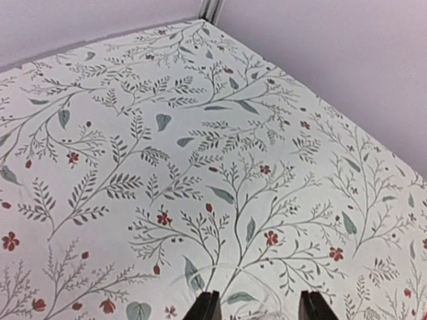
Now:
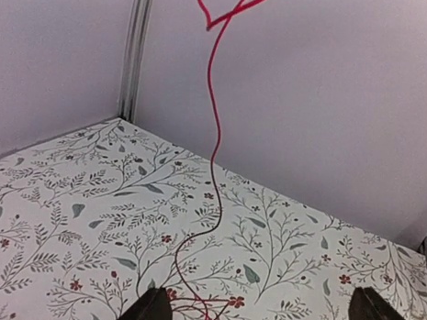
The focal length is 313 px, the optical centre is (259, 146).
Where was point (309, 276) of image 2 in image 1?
[398, 234]
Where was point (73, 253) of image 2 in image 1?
[159, 176]
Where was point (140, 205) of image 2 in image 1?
[234, 125]
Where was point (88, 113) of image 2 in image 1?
[169, 9]
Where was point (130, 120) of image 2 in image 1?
[213, 23]
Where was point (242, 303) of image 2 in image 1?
[341, 255]
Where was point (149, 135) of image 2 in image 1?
[237, 43]
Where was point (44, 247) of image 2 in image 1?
[123, 165]
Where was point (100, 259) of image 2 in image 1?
[192, 187]
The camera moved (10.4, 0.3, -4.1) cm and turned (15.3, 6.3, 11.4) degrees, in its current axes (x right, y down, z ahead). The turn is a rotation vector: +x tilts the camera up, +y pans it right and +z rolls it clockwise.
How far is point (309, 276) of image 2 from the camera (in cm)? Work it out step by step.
Match in image 1: (398, 234)
Lens distortion: too large to triangulate
Depth ≈ 39.2 cm
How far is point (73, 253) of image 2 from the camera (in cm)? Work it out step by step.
Match in image 1: (159, 176)
Lens distortion: too large to triangulate
Depth ≈ 31.0 cm
